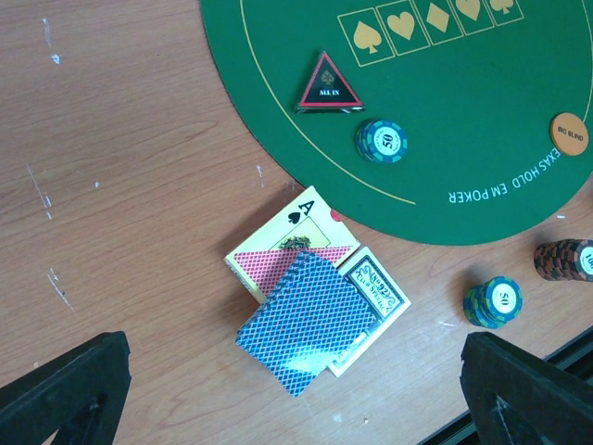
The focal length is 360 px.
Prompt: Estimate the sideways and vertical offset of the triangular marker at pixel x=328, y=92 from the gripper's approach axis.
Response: right 2.9cm, up 4.2cm

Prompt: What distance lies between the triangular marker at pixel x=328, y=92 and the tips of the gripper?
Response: 27.9cm

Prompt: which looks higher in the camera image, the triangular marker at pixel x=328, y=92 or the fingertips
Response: the triangular marker at pixel x=328, y=92

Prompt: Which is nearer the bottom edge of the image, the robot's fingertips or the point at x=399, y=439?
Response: the point at x=399, y=439

